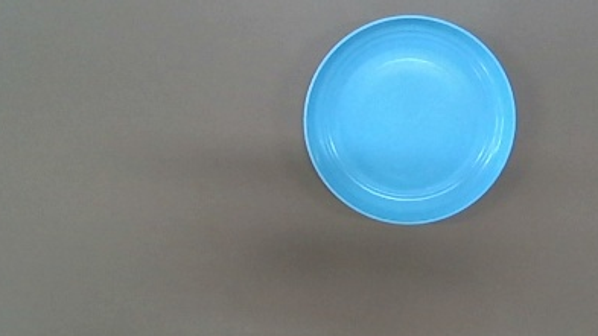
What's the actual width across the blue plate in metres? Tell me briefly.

Approximately 0.195 meters.

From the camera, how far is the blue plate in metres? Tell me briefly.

Roughly 0.567 meters from the viewpoint.

